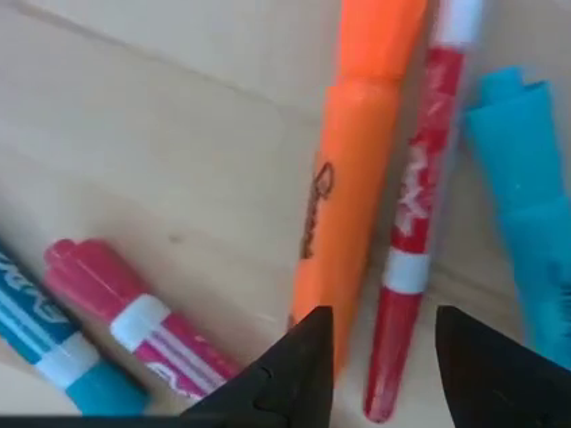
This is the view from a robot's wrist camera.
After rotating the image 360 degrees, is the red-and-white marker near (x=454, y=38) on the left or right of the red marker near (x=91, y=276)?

right

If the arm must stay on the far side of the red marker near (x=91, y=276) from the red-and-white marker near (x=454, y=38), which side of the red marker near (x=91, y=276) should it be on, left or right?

left

